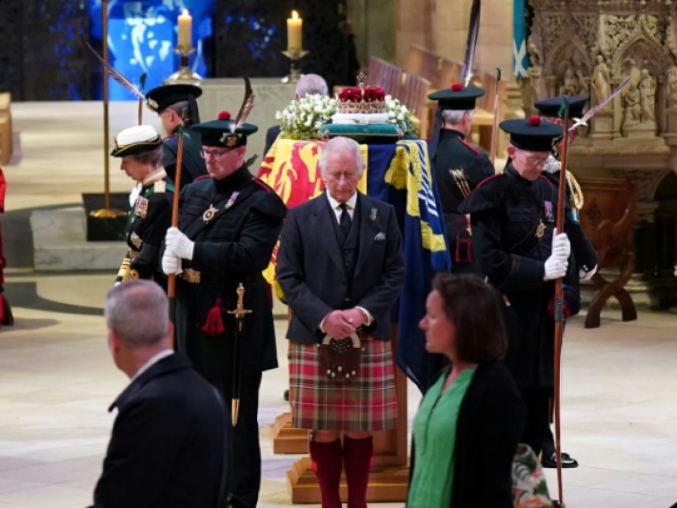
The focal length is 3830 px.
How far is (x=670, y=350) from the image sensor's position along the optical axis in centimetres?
2604

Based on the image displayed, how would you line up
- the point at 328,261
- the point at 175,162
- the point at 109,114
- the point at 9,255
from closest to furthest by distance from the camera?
the point at 328,261
the point at 175,162
the point at 9,255
the point at 109,114

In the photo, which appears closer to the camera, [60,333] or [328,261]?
[328,261]

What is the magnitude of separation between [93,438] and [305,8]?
49054mm

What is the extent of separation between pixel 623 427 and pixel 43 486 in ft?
12.9

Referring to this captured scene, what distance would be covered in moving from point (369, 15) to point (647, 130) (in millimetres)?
39305

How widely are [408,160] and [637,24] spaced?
1123 centimetres

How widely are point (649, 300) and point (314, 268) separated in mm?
13810

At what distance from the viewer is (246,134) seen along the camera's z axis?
16801 mm

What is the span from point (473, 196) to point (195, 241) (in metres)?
1.82

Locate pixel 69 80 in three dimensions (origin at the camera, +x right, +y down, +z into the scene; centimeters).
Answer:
(-477, -307, 6792)

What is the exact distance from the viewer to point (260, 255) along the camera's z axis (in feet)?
54.4

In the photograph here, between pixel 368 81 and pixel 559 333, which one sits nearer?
pixel 559 333

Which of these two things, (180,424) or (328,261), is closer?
(180,424)

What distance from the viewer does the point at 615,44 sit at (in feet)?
94.1

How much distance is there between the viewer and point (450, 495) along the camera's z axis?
10.8 metres

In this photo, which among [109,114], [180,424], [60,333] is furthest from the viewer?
[109,114]

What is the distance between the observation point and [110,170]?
158 feet

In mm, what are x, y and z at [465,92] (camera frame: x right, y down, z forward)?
(692, -879, 20932)

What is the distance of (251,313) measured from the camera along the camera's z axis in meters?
16.7

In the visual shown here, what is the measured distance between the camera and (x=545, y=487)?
1086cm

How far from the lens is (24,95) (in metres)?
68.0

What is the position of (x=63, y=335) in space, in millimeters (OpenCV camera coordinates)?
(-2004, 589, 27924)
